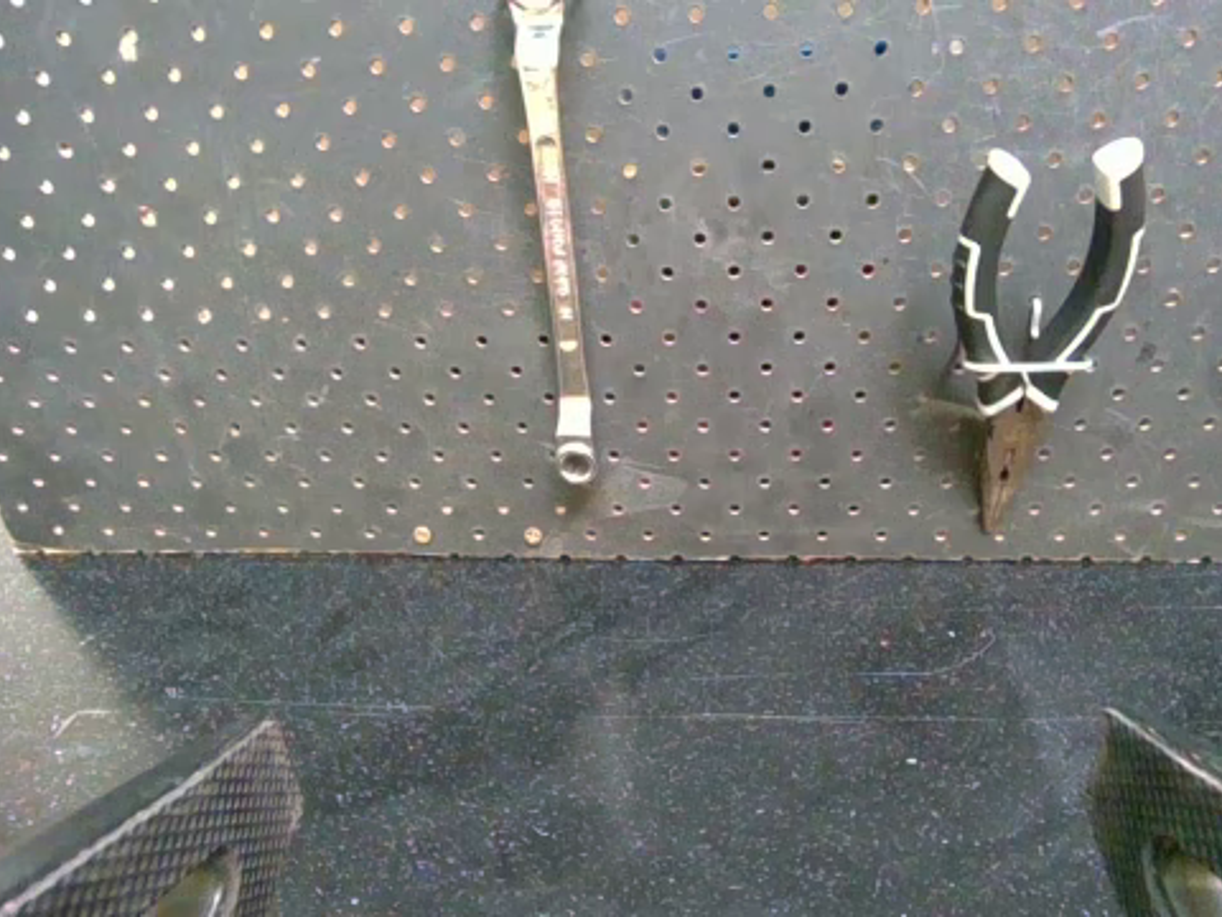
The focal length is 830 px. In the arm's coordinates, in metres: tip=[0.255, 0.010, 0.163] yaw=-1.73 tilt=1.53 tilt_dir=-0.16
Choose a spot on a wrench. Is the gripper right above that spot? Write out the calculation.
Wrench: pixel (553, 230)
Spot straight below the gripper: below the picture
Error right in the picture ≈ -0.062 m
Error up in the picture ≈ 0.245 m
Picture right, in the arm's axes = (cos(yaw), sin(yaw)) = (cos(-1.73), sin(-1.73)) = (-0.159, -0.987)
Picture up, in the arm's axes = (-sin(yaw), cos(yaw)) = (0.987, -0.159)
Move = error right * picture right + error up * picture up = -0.062 * (-0.159, -0.987) + 0.245 * (0.987, -0.159) = (0.252, 0.022) m
New position = tip + move = (0.255, 0.010) + (0.252, 0.022) = (0.507, 0.032) m
Length of the move = sqrt(0.252^2 + 0.022^2) = 0.253 m
Lined up (within 0.02 m)? 0.253 >= 0.02, so no
